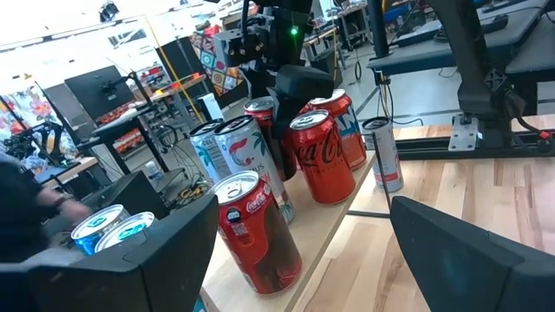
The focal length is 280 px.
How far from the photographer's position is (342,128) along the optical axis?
1.386 feet

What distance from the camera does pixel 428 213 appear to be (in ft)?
0.286

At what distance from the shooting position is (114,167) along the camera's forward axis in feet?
10.367

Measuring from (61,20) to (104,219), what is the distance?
5.513 meters

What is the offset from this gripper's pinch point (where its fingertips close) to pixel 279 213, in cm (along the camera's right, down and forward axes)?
(-1.0, 3.6, 17.2)

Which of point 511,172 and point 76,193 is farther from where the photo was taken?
point 76,193

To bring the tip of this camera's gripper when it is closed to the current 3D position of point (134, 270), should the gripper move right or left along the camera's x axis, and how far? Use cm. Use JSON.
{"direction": "left", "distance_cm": 3.9}

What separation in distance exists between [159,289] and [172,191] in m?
3.432

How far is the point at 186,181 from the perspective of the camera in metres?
3.370

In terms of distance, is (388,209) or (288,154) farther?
(388,209)

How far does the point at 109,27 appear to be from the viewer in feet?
15.078

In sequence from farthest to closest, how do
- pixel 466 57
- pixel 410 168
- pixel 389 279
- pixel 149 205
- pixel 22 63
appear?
pixel 22 63, pixel 149 205, pixel 410 168, pixel 466 57, pixel 389 279

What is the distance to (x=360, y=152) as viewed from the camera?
447mm

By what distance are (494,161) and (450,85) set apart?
304.2 cm

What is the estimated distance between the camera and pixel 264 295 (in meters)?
0.298

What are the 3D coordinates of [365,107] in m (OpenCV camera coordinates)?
(1.019, -0.606, 3.345)

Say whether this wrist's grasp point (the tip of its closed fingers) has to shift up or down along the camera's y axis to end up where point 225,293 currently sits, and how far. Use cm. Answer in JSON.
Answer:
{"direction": "down", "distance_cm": 13.6}

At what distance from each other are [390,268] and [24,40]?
17.859 ft

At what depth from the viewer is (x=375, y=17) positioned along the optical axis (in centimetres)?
102.3

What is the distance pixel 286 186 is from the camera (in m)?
0.485

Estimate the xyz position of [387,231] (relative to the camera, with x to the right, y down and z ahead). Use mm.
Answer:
(196, 134, 512)

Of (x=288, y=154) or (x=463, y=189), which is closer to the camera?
(x=288, y=154)

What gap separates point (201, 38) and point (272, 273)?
5.901 metres

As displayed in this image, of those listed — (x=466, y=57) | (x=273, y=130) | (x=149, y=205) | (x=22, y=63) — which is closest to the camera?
(x=273, y=130)

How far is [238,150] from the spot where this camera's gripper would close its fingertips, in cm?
23.8

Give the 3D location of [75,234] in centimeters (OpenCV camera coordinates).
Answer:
(-20.1, 7.5, 27.4)

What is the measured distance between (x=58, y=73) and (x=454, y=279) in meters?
5.497
